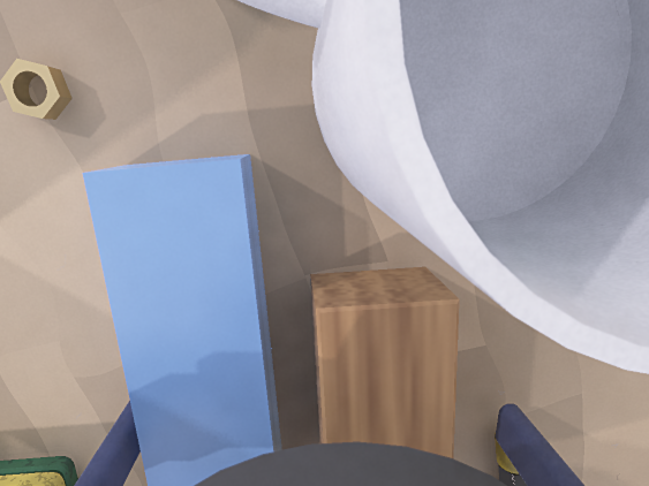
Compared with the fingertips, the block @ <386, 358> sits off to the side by 14 mm right.
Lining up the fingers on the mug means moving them 64 mm right and 80 mm up.
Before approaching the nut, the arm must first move 79 mm left and 94 mm up.
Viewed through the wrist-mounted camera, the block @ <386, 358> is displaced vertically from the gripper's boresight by 30 mm up.
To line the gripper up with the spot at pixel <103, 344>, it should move 68 mm left and 20 mm up.
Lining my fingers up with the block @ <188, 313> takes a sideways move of 34 mm left.
